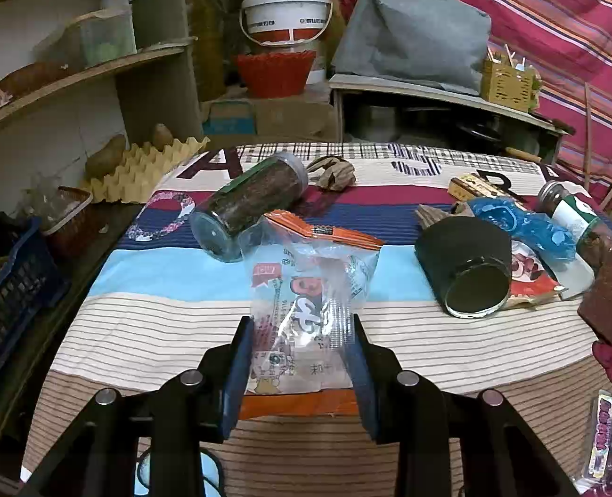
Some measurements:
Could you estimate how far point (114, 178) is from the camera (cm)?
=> The camera is 55.4 cm from point (114, 178).
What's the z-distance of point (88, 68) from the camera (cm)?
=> I'd estimate 29.2 cm.
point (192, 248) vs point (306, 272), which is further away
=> Probably point (192, 248).
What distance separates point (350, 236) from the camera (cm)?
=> The camera is 16.2 cm from point (350, 236).
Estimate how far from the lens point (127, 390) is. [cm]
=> Its depth is about 15.6 cm.
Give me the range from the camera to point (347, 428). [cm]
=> I'd estimate 14.6 cm.
